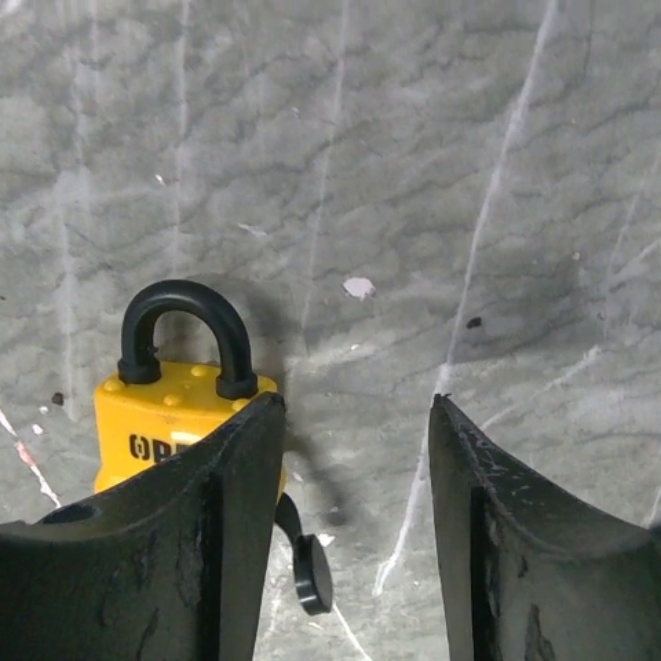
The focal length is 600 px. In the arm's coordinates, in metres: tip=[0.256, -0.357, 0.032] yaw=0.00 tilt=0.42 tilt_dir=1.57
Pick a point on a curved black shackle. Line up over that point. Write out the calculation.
Curved black shackle: at (189, 296)
Where the gripper would land: (358, 366)
Gap right in the picture ~ -0.040 m
Gap up in the picture ~ 0.026 m
Picture right, in the arm's axes = (cos(yaw), sin(yaw)) = (cos(0.00), sin(0.00)) = (1.000, 0.000)
Picture up, in the arm's axes = (-sin(yaw), cos(yaw)) = (0.000, 1.000)
Move = gap right * picture right + gap up * picture up = -0.040 * (1.000, 0.000) + 0.026 * (0.000, 1.000) = (-0.040, 0.026) m
New position = tip + move = (0.256, -0.357) + (-0.040, 0.026) = (0.216, -0.331) m
Distance to move = sqrt((-0.040)**2 + 0.026**2) = 0.048 m
Lined up to begin with (within 0.02 m)? 0.048 >= 0.02, so no
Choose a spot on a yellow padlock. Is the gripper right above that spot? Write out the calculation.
Yellow padlock: at (164, 402)
Where the gripper would land: (358, 366)
Gap right in the picture ~ -0.048 m
Gap up in the picture ~ -0.001 m
Picture right, in the arm's axes = (cos(yaw), sin(yaw)) = (cos(0.00), sin(0.00)) = (1.000, 0.000)
Picture up, in the arm's axes = (-sin(yaw), cos(yaw)) = (0.000, 1.000)
Move = gap right * picture right + gap up * picture up = -0.048 * (1.000, 0.000) + (-0.001) * (0.000, 1.000) = (-0.048, -0.001) m
New position = tip + move = (0.256, -0.357) + (-0.048, -0.001) = (0.208, -0.358) m
Distance to move = sqrt((-0.048)**2 + (-0.001)**2) = 0.048 m
Lined up (within 0.02 m)? 0.048 >= 0.02, so no
